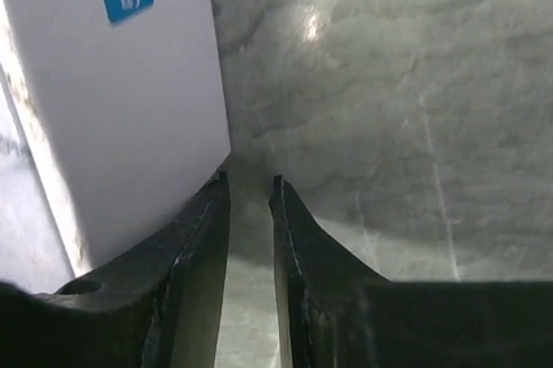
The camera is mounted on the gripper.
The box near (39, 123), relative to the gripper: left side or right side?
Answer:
left
